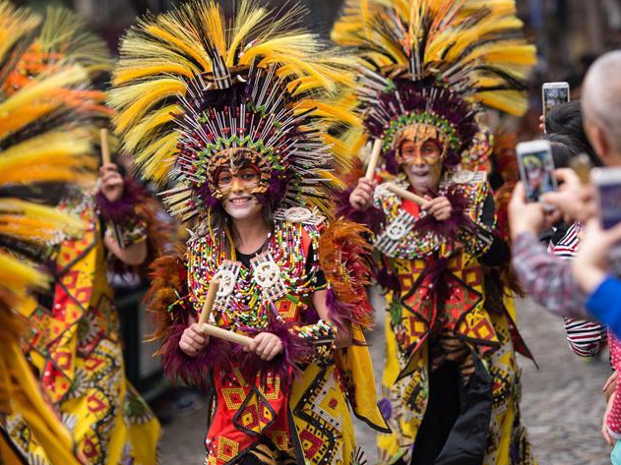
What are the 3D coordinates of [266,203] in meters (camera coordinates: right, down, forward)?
(-0.17, -0.11, 9.39)

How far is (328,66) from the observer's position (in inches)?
388

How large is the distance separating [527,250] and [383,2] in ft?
23.3

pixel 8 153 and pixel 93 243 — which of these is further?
pixel 93 243

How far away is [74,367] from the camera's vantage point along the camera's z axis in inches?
481

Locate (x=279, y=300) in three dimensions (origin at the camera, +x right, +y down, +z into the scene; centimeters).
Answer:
(-12, 25, 922)

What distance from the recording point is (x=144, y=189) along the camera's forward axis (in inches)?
499

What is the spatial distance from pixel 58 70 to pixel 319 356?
79.5 inches

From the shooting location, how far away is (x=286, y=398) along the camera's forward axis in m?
9.14

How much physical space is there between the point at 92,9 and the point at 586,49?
49.6 ft

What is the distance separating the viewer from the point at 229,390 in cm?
923

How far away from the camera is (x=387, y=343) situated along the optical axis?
40.1ft

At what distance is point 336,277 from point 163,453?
6904 mm

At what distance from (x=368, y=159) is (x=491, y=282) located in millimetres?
1065

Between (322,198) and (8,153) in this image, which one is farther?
(322,198)

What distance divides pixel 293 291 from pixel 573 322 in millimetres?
1047

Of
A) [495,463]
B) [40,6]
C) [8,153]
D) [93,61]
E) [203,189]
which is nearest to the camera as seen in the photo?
[8,153]

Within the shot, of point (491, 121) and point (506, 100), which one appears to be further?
point (491, 121)

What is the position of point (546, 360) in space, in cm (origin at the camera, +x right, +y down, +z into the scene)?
(188, 102, 1954)

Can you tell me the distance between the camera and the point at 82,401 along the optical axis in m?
12.1

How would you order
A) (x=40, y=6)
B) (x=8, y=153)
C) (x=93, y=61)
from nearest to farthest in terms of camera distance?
1. (x=8, y=153)
2. (x=93, y=61)
3. (x=40, y=6)

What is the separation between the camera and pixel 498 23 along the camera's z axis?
12544 millimetres

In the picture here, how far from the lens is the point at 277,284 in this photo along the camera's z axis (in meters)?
9.18
